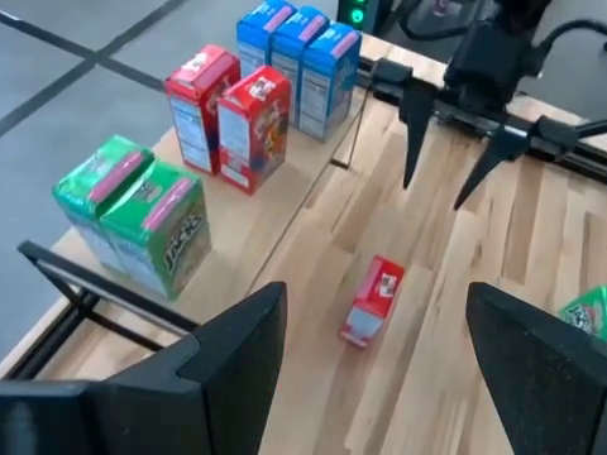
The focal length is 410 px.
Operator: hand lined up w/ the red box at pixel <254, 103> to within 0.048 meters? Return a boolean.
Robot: false
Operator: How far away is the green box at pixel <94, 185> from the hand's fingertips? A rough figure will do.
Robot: about 29 centimeters
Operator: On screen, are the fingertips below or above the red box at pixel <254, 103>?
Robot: below
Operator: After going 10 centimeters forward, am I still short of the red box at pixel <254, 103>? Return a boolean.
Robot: true
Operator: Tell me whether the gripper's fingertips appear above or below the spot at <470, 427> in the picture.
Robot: above
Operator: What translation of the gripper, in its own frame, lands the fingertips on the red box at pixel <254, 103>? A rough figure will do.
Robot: left by 10 centimeters, up by 4 centimeters, forward by 31 centimeters
